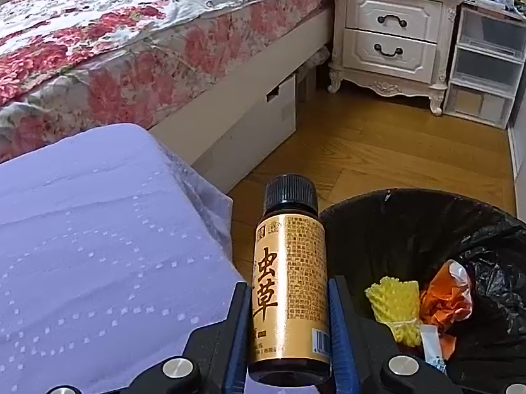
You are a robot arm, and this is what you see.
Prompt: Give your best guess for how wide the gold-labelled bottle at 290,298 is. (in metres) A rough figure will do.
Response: 0.02 metres.

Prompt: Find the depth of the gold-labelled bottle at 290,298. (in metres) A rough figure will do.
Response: 0.11 metres.

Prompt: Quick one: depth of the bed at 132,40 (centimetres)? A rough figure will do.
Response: 65 centimetres.

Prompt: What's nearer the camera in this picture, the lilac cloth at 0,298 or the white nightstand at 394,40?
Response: The lilac cloth.

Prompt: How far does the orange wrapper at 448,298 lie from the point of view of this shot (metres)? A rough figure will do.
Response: 0.35 metres.

